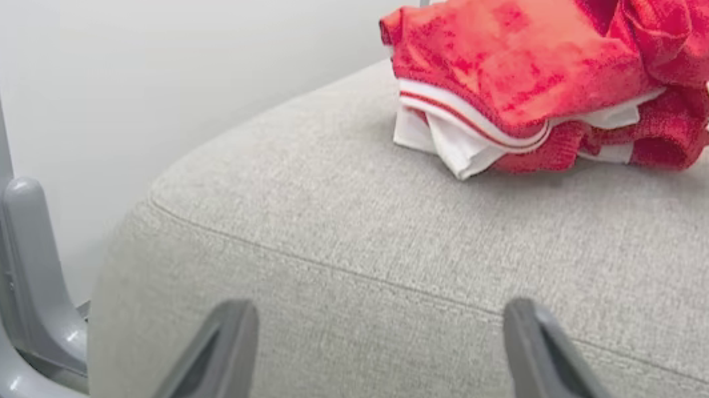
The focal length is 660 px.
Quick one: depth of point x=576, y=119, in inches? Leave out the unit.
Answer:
12.8
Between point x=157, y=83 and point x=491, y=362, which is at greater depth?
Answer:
point x=157, y=83
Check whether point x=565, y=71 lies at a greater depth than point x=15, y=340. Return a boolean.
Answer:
false
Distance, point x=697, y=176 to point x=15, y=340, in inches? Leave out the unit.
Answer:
23.6
